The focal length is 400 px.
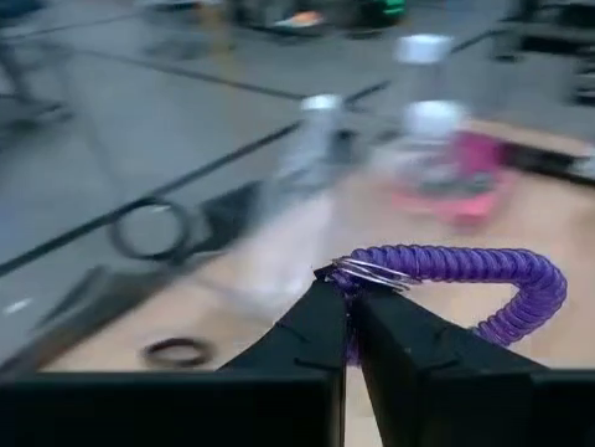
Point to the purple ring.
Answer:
(479, 288)

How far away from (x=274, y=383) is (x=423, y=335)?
3.6cm

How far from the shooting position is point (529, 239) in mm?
559

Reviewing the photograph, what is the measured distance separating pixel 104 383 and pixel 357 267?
0.220ft

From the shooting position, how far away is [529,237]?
561 millimetres

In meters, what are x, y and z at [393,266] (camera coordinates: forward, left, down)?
(0.094, -0.023, 0.010)

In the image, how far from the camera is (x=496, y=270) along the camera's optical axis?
0.096m

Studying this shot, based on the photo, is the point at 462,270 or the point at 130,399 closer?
the point at 130,399

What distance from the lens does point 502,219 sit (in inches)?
23.27

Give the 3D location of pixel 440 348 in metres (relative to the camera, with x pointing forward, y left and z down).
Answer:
(0.062, -0.022, 0.020)

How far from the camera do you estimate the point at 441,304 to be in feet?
1.594

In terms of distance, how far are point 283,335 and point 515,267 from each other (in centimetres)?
6.1

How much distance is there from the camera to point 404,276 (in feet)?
0.307

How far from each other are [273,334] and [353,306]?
26 millimetres

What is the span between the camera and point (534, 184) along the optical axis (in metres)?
0.657

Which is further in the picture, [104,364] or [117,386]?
[104,364]

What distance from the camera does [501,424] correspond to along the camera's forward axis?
1.38 inches

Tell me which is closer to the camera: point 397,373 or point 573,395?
point 573,395
